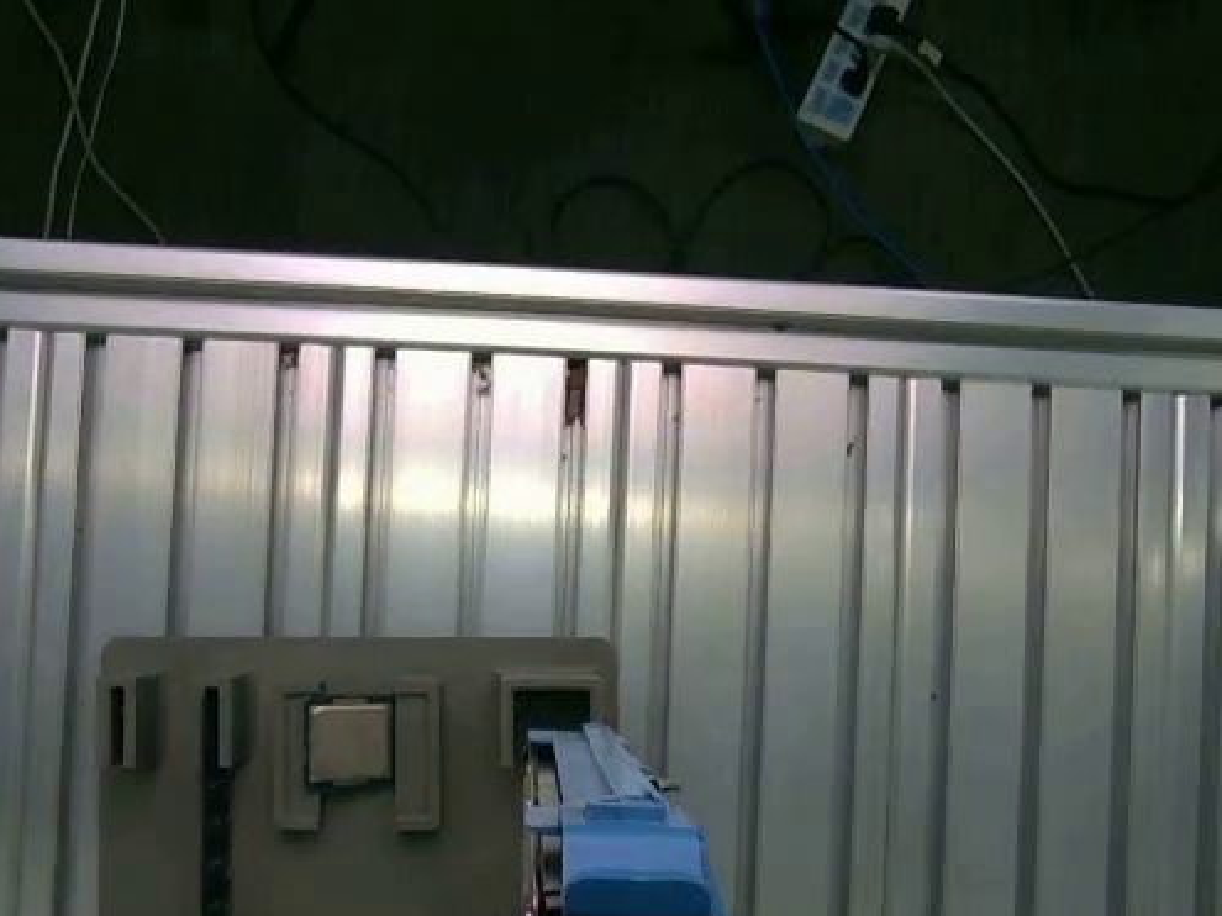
Horizontal centring requires the chip @ <346, 744> to move toward the right.
In image terms, the vertical direction the chip @ <346, 744> must move to reach the holder plate @ <430, 887> is down.
